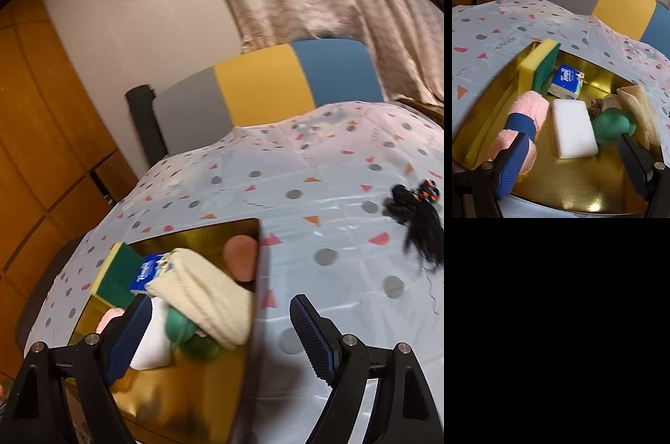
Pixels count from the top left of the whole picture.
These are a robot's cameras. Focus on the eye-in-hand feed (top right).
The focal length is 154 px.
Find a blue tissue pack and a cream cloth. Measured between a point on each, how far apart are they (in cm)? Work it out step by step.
Blue tissue pack: pixel (567, 82), depth ≈ 26.9 cm
Cream cloth: pixel (641, 113), depth ≈ 21.2 cm
Gap in the image plane ≈ 12.3 cm
Depth gap = 26.9 - 21.2 = 5.7 cm
Distance = sqrt(gap in the image plane^2 + depth gap^2) = sqrt(12.3^2 + 5.7^2) = 13.6 cm
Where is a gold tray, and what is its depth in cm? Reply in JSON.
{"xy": [576, 188], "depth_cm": 17.7}
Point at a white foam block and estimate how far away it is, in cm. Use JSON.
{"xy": [573, 128], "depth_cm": 22.0}
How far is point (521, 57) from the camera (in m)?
0.263
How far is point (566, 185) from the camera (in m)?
0.175
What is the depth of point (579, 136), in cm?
21.5
